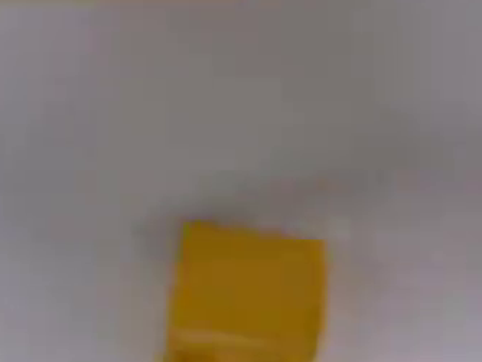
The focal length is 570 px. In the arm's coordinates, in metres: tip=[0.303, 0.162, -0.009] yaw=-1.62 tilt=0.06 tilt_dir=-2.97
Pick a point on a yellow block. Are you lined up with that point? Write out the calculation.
Yellow block: at (243, 318)
Spot straight below the gripper: (239, 255)
Error right in the picture ≈ 0.000 m
Error up in the picture ≈ -0.008 m
Picture right, in the arm's axes = (cos(yaw), sin(yaw)) = (cos(-1.62), sin(-1.62)) = (-0.049, -0.999)
Picture up, in the arm's axes = (-sin(yaw), cos(yaw)) = (0.999, -0.049)
Move = error right × picture right + error up × picture up = 0.000 × (-0.049, -0.999) + (-0.008) × (0.999, -0.049) = (-0.008, 0.000) m
Goal = tip + move = (0.303, 0.162) + (-0.008, 0.000) = (0.295, 0.162) m
Distance to move = √((-0.008)² + 0.000²) = 0.008 m
Lined up (within 0.02 m)? 0.008 < 0.02, so yes
